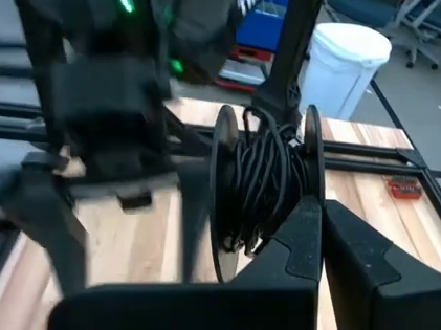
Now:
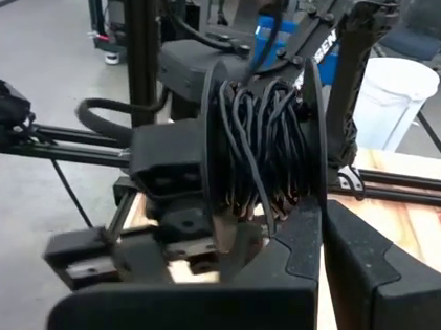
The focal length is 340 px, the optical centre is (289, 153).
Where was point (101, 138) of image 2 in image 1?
[3, 108]
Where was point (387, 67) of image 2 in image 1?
[341, 33]
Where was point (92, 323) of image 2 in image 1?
on the gripper
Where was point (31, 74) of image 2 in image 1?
out of view
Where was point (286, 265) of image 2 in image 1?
on the gripper
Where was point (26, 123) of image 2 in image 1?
out of view
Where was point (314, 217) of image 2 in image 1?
on the gripper
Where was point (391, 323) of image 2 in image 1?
on the gripper
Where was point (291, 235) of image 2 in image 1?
on the gripper
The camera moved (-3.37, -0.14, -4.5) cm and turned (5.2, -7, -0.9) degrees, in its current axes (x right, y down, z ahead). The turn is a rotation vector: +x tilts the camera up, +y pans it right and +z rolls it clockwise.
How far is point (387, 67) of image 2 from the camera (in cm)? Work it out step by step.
Same point in image 1: (341, 33)
Lens distortion: small
Corrected for the turn = (341, 33) rotated by (-5.2, 7, 0.9) degrees = (384, 65)
Parallax in x = 384 - 387 = -3 px, too small to triangulate
Estimated depth ~ 187.2 cm
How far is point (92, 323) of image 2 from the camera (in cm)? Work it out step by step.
Same point in image 1: it moves with the camera, so can't triangulate
Estimated depth ~ 3.5 cm
